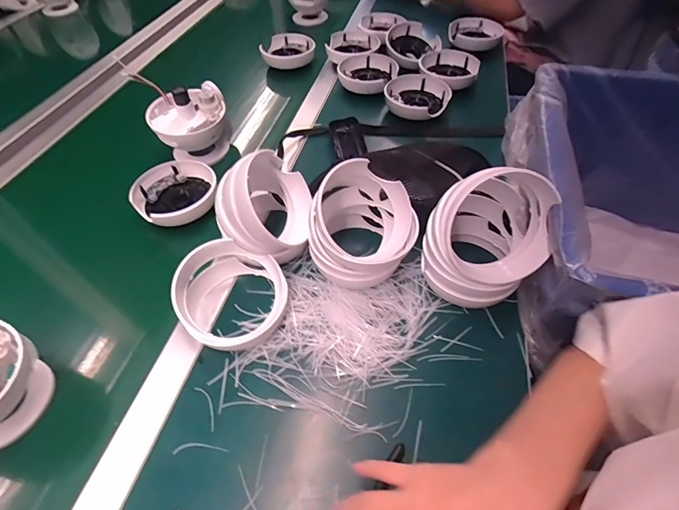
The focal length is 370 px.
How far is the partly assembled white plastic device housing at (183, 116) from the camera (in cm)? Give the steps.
Opposite edges: (124, 68), (224, 156)
True span ≈ 21.8 cm
Span in pixels = √((224 − 124)² + (156 − 68)²) = 133 px
Distance = focal length × true span ÷ span in pixels = 370 × 21.8 ÷ 133 = 60.6 cm
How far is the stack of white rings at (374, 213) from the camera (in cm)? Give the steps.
Opposite edges: (364, 157), (364, 288)
True span ≈ 15.4 cm
Span in pixels = 288 − 157 = 131 px
Distance = focal length × true span ÷ span in pixels = 370 × 15.4 ÷ 131 = 43.5 cm
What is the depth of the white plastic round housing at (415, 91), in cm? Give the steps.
Opposite edges: (384, 95), (452, 95)
True span ≈ 12.4 cm
Span in pixels = 452 − 384 = 68 px
Distance = focal length × true span ÷ span in pixels = 370 × 12.4 ÷ 68 = 67.5 cm
